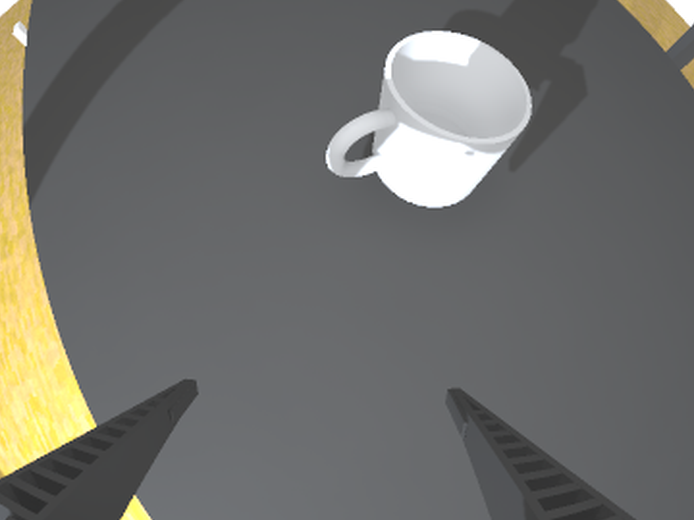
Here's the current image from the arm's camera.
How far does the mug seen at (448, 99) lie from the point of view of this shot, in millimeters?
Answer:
It's roughly 225 mm from the lens.
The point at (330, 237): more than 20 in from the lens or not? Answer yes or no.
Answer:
no
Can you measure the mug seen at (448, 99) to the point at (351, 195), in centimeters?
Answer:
Around 9.9 cm.
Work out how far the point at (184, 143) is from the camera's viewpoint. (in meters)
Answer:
Looks like 0.244 m.
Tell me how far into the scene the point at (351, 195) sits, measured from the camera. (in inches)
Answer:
About 9.2 in.
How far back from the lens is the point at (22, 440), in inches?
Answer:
Roughly 38.7 in.
